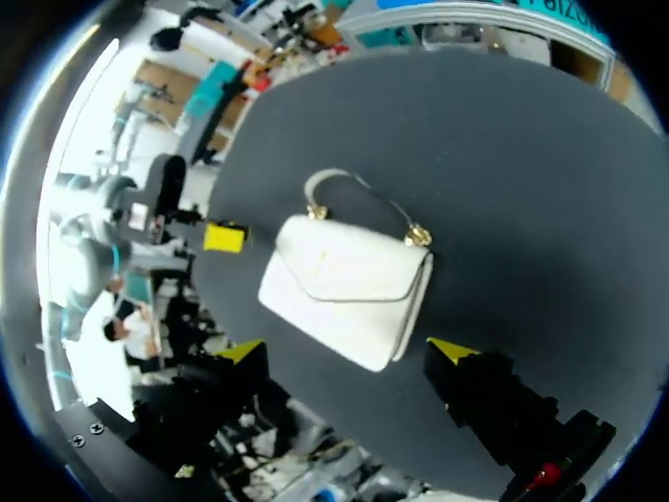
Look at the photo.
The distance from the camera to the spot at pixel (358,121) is 31.7 centimetres.
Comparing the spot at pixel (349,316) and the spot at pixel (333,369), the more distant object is the spot at pixel (333,369).
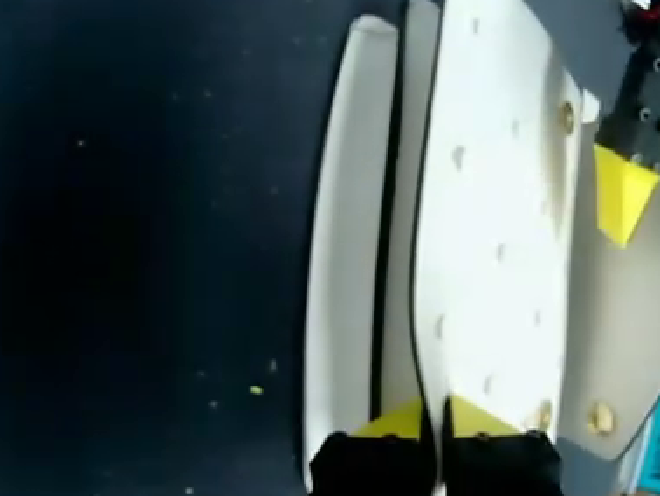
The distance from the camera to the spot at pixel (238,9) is 11.2 centimetres.
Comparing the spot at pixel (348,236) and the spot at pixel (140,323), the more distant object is the spot at pixel (348,236).
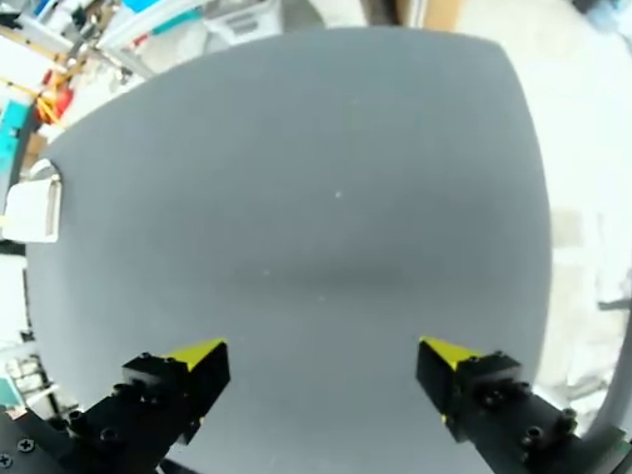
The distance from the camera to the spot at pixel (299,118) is 28.6 centimetres.
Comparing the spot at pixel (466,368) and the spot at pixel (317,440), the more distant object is the spot at pixel (317,440).
